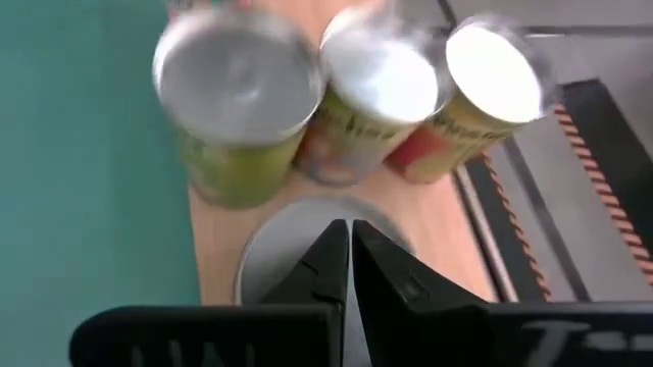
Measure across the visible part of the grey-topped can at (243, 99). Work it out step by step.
Actual span ≈ 6.0 cm
Edges: (175, 126), (320, 71)
Span in pixels = √((320 - 175)² + (126 - 71)²) = 155 px
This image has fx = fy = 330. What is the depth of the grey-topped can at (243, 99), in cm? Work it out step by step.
Distance from the camera = focal length · actual span / span in pixels = 330 · 6.0 / 155 = 12.8 cm
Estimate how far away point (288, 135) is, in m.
0.124
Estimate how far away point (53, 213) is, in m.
0.210
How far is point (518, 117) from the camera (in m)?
0.157
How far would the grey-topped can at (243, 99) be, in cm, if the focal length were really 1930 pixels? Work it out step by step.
Distance from the camera = focal length · actual span / span in pixels = 1930 · 6.0 / 155 = 74.7 cm
